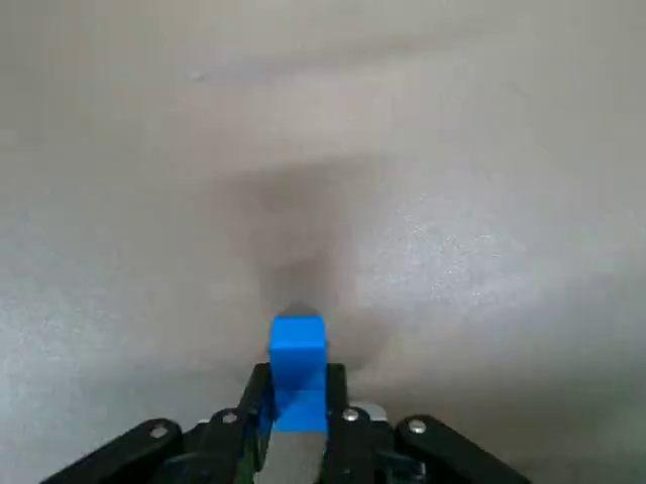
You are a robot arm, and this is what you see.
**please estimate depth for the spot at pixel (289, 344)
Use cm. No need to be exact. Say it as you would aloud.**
Fourteen centimetres

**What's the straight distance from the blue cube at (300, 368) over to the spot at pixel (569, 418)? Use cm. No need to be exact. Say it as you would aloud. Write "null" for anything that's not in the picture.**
Fourteen centimetres

